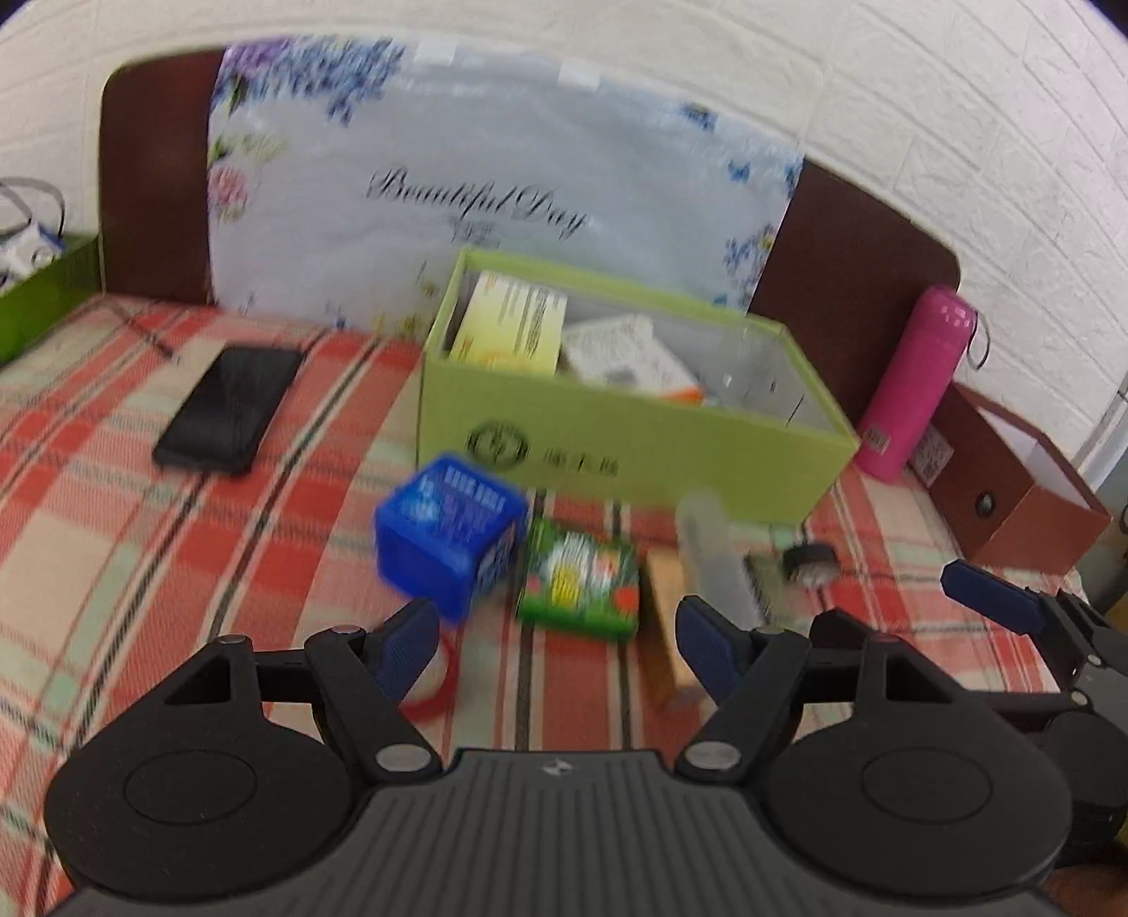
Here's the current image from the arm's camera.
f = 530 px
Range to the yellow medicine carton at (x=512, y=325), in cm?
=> Roughly 34 centimetres
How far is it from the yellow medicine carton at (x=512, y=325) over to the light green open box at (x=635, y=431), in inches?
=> Roughly 4 inches
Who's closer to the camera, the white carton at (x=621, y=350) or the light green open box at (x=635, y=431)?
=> The light green open box
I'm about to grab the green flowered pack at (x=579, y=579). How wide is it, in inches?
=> Roughly 2 inches
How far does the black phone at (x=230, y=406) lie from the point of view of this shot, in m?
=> Roughly 0.30 metres
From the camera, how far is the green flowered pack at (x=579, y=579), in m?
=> Roughly 0.26 metres
